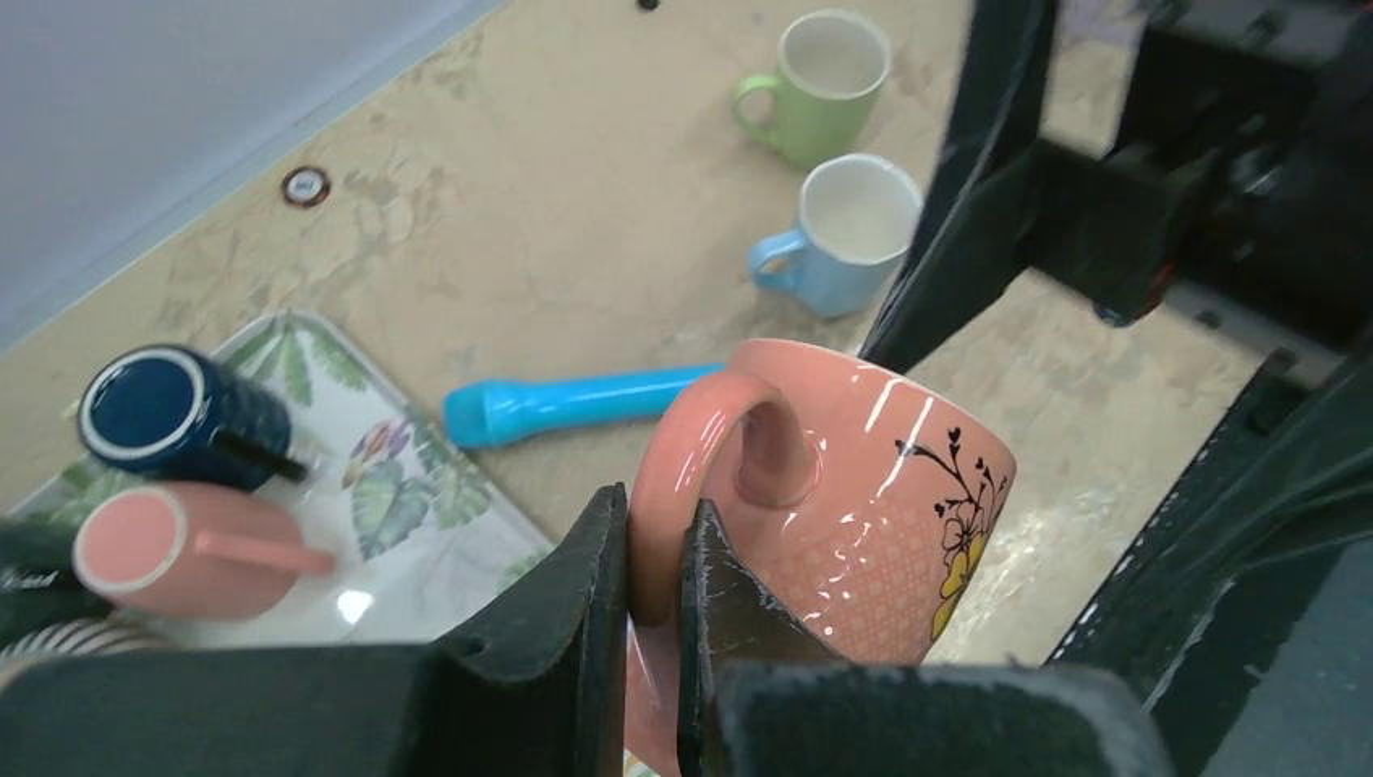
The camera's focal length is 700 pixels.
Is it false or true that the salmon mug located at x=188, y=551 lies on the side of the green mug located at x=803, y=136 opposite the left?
false
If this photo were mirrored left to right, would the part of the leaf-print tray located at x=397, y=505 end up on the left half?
no
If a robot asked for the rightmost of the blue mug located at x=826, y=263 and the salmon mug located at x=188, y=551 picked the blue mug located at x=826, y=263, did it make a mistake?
no
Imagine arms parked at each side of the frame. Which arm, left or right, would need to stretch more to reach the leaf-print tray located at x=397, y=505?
right
